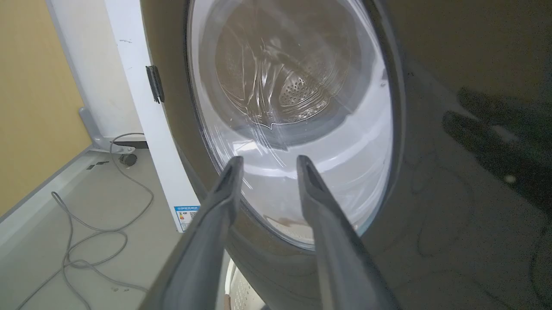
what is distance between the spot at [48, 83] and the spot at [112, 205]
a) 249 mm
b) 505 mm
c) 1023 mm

b

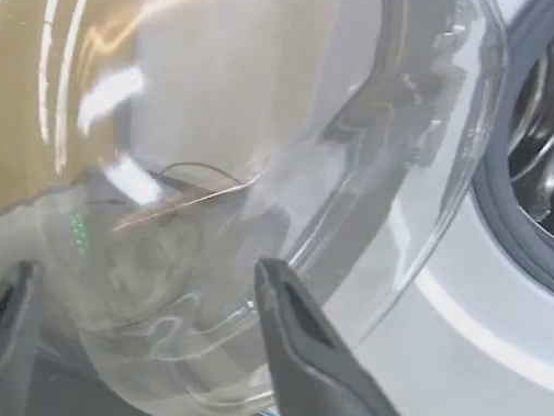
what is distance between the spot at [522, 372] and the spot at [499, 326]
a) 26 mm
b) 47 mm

b

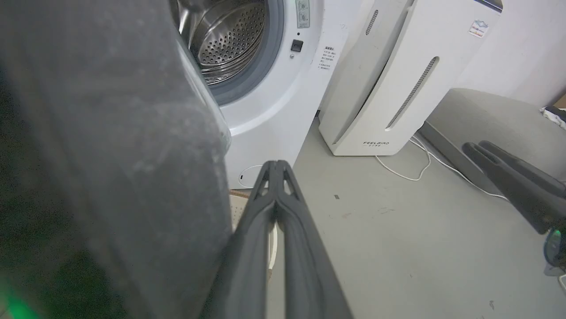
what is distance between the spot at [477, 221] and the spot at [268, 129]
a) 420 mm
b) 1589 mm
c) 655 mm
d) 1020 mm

d

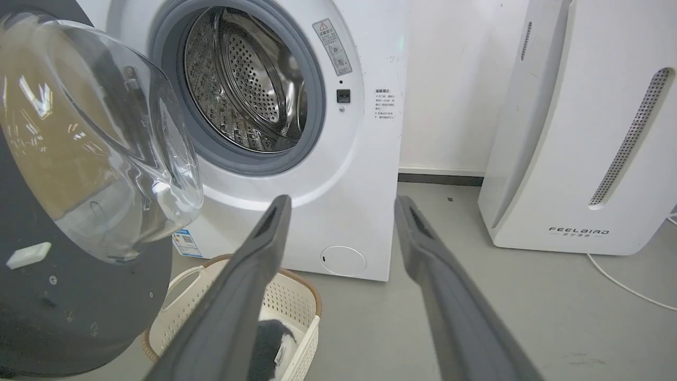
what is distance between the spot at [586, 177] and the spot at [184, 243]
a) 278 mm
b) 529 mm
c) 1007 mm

c

